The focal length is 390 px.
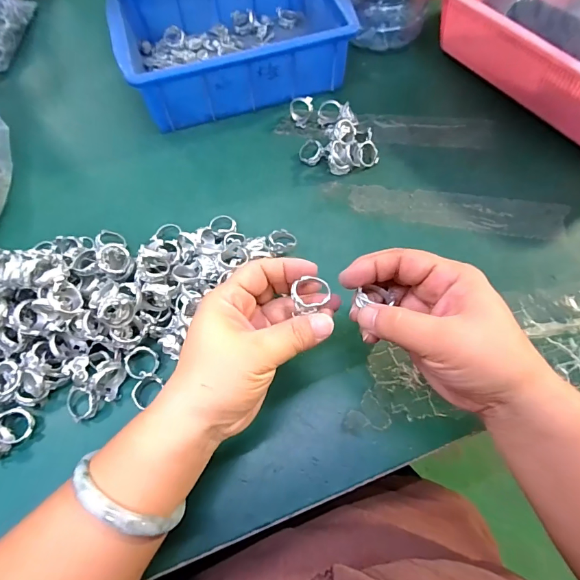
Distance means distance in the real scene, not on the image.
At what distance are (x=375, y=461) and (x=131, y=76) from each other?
402 mm

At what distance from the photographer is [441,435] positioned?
0.29 meters

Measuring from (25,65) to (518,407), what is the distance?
25.77 inches

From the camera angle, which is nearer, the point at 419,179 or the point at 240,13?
the point at 419,179

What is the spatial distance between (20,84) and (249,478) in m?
0.54

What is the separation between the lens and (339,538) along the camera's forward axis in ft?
0.90

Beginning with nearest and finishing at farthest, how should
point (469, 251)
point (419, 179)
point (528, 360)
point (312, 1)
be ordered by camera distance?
point (528, 360) < point (469, 251) < point (419, 179) < point (312, 1)

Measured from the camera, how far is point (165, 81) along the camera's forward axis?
1.244ft

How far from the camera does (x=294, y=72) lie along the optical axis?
0.41m

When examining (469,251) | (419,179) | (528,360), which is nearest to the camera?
(528,360)

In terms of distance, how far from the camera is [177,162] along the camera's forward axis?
0.42 m

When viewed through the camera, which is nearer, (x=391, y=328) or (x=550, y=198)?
(x=391, y=328)

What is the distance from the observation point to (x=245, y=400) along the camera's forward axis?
0.22m

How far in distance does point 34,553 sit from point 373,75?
1.730ft

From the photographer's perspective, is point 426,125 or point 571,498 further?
point 426,125

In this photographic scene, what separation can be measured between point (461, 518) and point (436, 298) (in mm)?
243

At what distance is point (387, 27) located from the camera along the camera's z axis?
476 millimetres

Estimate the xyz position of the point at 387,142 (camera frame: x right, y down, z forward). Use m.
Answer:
(0.104, -0.157, 0.413)

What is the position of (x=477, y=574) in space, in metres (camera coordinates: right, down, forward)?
(0.097, 0.148, 0.201)

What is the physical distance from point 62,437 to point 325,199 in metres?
0.31

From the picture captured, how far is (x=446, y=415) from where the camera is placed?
29.4 cm

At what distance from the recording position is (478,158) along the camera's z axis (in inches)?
15.94

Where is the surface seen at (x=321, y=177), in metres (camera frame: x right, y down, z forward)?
(0.033, -0.116, 0.400)
